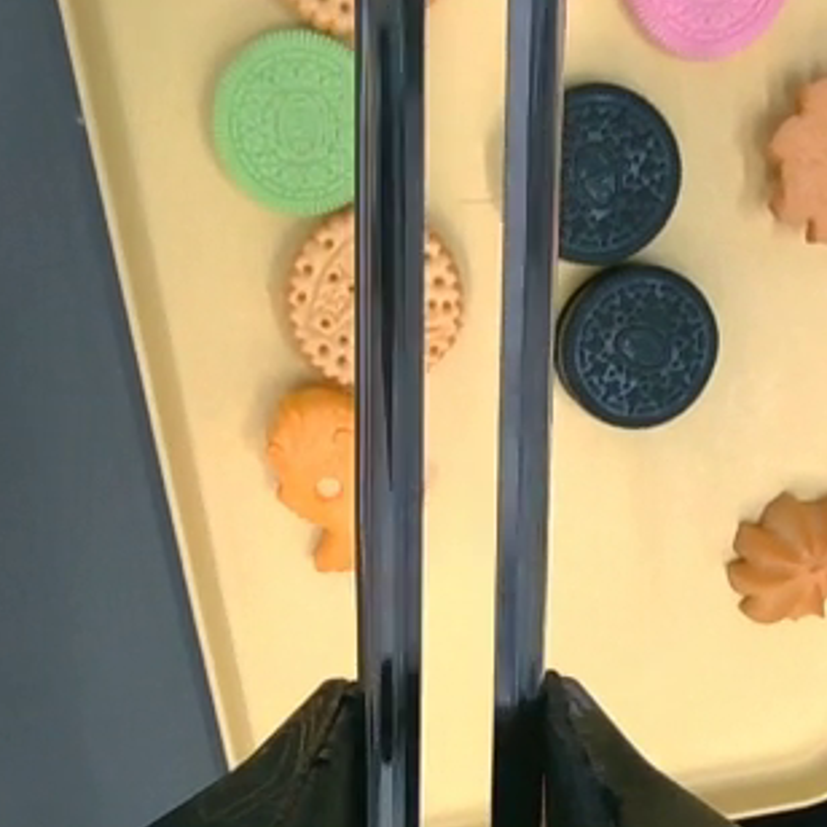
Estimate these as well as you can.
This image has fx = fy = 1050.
Which side of the image, right or left, is nearer to the black cookie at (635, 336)? right
From the viewpoint of someone looking back toward the camera, is the black cookie on their right or left? left
If the gripper is at the image centre, which way, left or right, must it move in the image to reach the yellow tray at (771, 715)? right
